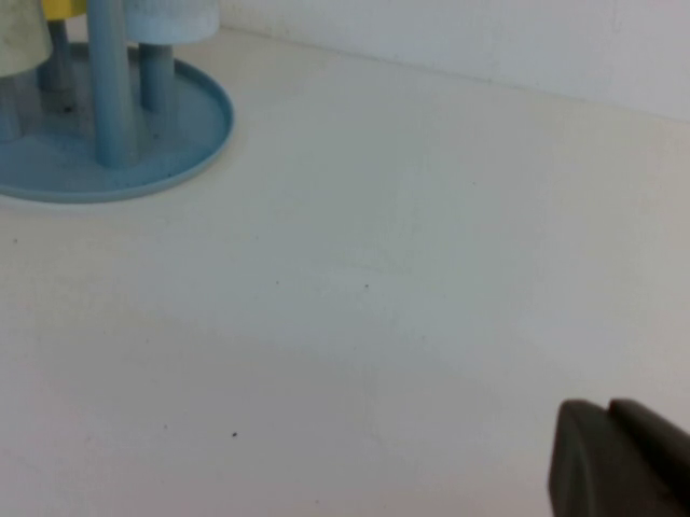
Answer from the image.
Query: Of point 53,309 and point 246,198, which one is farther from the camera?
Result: Point 246,198.
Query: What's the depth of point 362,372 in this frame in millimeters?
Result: 303 mm.
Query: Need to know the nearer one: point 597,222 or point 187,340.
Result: Point 187,340.
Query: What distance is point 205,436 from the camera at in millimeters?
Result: 266 mm.
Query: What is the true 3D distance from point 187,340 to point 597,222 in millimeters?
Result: 279 mm.
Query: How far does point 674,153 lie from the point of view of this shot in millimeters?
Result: 521 mm.
